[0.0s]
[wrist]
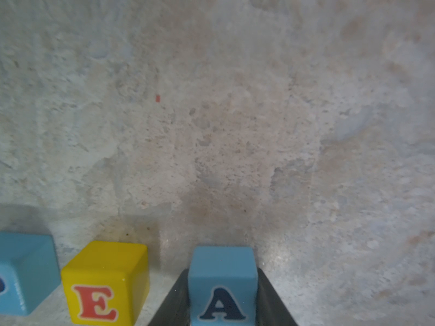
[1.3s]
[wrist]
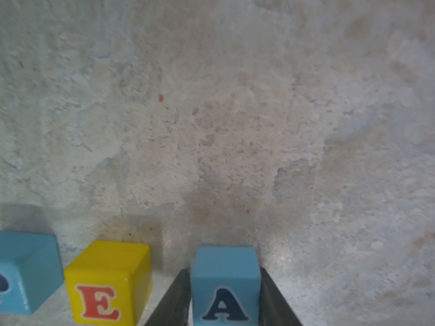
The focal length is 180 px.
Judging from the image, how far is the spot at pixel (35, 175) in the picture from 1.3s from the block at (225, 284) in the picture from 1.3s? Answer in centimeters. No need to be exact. roughly 9 centimetres
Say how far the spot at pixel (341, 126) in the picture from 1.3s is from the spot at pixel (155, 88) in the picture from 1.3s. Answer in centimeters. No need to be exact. Looks like 7 centimetres.
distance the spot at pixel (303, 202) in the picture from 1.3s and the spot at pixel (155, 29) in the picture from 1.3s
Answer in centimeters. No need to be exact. It's about 9 centimetres.
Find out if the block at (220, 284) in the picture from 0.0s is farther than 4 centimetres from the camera Yes
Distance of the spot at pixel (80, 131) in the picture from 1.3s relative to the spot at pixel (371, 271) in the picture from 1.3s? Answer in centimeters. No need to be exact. My estimate is 15 centimetres.
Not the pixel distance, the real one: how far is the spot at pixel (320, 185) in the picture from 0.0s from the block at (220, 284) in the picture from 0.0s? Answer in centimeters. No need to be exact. They're about 6 centimetres apart.
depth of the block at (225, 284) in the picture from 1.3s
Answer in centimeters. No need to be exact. About 7 centimetres from the camera.
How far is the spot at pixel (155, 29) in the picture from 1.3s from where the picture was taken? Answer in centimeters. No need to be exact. It's about 7 centimetres away.
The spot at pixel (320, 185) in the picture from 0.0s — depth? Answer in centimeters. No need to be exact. Its depth is about 8 centimetres.
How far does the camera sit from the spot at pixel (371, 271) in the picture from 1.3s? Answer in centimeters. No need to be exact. Roughly 9 centimetres.
